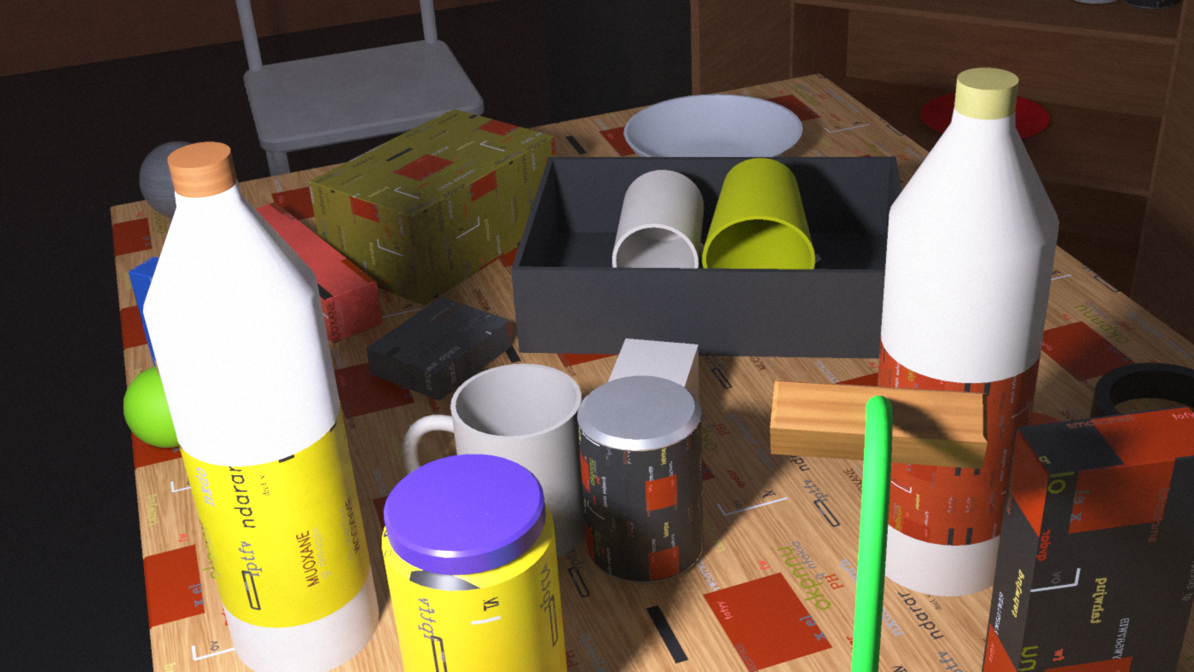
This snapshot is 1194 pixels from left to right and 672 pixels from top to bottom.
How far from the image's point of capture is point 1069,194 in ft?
8.151

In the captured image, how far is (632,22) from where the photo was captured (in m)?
2.514

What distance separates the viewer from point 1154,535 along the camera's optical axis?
652 mm

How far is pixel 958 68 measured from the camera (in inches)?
96.99

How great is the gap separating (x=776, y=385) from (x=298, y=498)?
0.279m

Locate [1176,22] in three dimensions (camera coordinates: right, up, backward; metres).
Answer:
(0.868, 0.469, -2.037)

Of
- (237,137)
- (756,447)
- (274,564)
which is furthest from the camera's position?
(237,137)

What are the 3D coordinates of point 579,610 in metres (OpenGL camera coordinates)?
(-0.011, -0.166, -0.823)

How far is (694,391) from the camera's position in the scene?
96.8 centimetres

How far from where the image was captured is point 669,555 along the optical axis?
0.826 m

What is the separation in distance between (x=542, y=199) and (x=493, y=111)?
8.946ft

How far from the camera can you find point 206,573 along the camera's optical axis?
2.850 ft

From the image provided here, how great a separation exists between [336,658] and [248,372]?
0.205 meters

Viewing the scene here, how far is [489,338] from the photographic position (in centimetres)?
104.9

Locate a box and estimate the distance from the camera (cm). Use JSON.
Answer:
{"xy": [433, 202], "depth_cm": 111.1}

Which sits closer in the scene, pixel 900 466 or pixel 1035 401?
pixel 900 466

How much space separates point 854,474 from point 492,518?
1.117ft

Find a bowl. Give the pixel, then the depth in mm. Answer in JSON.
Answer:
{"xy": [713, 128], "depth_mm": 1388}

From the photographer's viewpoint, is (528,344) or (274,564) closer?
(274,564)
